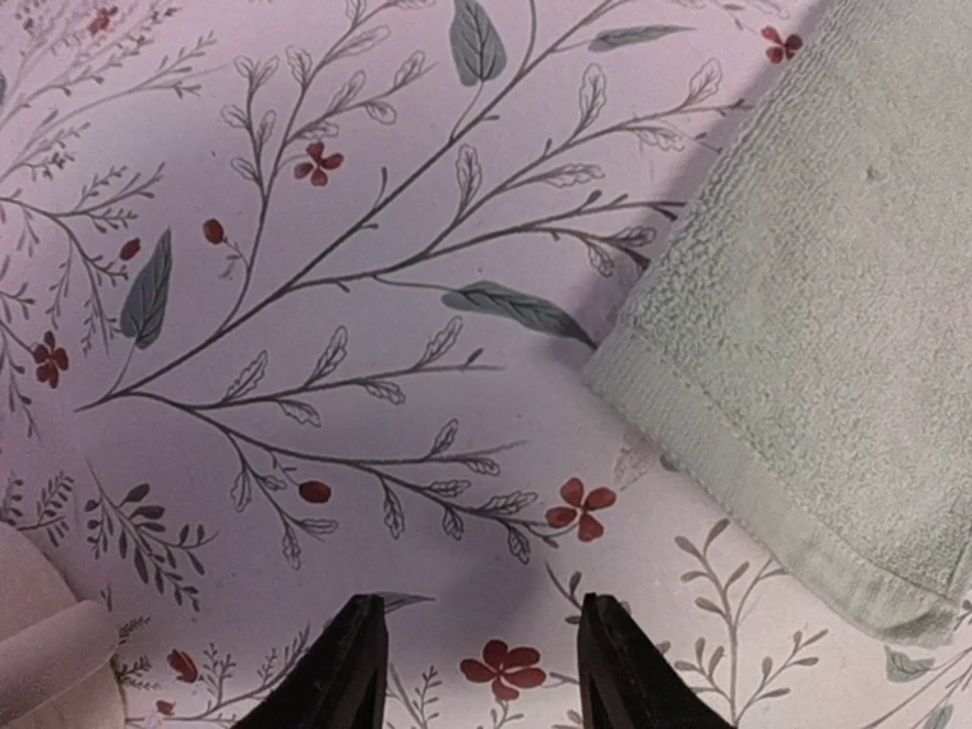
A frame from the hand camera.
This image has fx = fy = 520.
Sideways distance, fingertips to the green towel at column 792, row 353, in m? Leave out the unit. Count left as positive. -0.072
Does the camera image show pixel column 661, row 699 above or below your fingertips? below
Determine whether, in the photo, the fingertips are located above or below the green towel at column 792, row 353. below
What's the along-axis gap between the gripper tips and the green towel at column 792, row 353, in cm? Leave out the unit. 3.4
